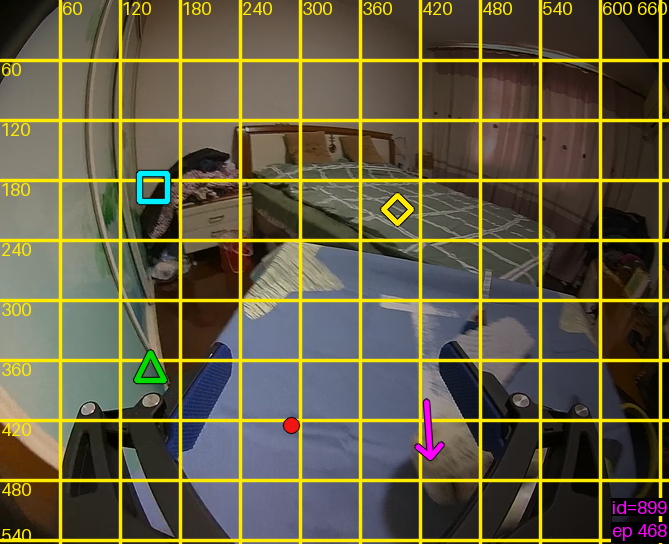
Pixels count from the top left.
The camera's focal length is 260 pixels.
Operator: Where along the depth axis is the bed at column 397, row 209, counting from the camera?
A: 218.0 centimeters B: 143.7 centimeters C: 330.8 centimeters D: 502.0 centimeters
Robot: B: 143.7 centimeters
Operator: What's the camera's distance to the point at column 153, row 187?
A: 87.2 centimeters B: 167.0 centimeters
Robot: B: 167.0 centimeters
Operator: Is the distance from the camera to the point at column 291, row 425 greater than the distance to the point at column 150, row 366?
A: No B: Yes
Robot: A: No
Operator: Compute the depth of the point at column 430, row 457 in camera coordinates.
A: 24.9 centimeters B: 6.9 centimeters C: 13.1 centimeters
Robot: C: 13.1 centimeters
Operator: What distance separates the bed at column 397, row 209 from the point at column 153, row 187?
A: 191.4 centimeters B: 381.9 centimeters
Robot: A: 191.4 centimeters
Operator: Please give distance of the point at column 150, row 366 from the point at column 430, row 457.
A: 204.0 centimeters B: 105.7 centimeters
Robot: B: 105.7 centimeters
